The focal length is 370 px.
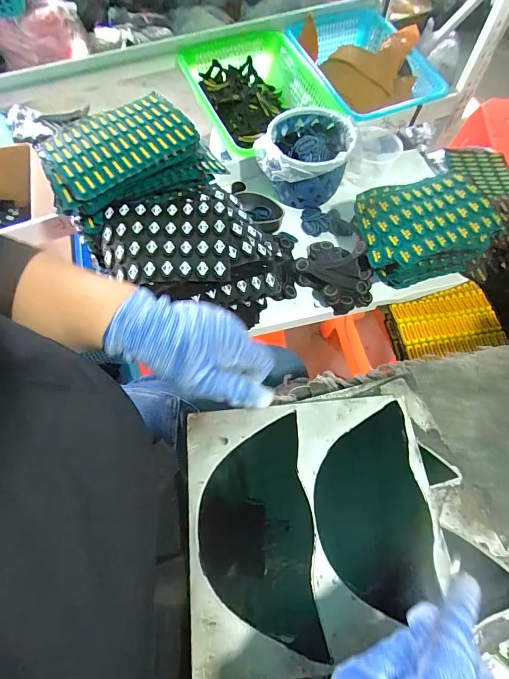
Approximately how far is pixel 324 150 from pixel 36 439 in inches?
27.60

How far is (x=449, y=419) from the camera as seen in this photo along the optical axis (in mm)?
368

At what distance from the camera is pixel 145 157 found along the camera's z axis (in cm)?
53.4

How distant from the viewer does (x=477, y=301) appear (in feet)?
2.174

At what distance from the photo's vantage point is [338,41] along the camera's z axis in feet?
3.297

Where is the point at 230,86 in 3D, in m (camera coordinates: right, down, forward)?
(-0.063, -0.670, 0.982)

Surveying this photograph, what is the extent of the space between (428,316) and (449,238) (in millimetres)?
135

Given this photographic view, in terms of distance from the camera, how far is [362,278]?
67.3cm

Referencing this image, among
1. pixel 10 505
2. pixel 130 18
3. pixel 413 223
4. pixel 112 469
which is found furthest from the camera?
pixel 130 18

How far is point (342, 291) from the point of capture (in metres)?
0.655

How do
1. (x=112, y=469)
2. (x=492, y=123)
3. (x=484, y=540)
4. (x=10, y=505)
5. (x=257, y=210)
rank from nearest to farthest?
(x=10, y=505) < (x=112, y=469) < (x=484, y=540) < (x=257, y=210) < (x=492, y=123)

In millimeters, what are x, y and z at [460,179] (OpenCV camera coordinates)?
(365, -282, 656)

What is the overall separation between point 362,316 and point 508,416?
751 millimetres

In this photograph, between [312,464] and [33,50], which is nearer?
[312,464]

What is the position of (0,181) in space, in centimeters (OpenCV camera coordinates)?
(-72.5, -45.2, 106.1)

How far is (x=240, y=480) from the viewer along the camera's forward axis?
0.703 metres

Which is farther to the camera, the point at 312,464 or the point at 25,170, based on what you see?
the point at 25,170

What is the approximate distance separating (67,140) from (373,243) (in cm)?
51.3

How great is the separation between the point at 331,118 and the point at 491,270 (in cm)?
41.9

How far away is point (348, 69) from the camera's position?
101.7cm

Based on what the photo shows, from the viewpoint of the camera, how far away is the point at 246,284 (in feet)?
1.760

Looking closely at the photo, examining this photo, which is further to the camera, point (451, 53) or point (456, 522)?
point (451, 53)

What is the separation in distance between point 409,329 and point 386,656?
1.668 ft
